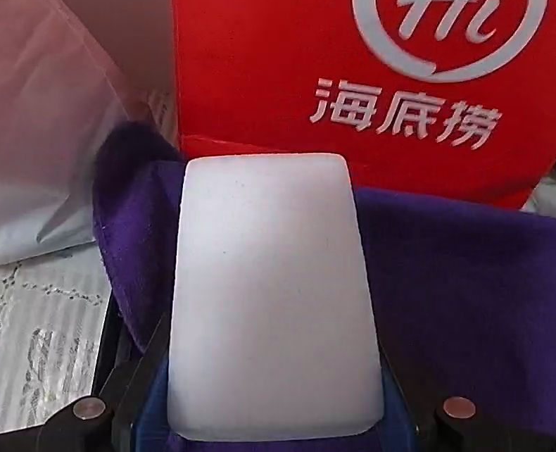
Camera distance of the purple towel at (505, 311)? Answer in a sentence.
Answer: From where the picture was taken, the purple towel at (505, 311) is about 9.5 inches away.
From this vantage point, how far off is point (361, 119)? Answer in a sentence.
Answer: Seen from the camera, point (361, 119) lies at a depth of 7.9 inches.
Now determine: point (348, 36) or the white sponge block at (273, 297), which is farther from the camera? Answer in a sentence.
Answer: Ranking point (348, 36) and the white sponge block at (273, 297) by depth, the farther comes out as point (348, 36).
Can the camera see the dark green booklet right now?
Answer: no
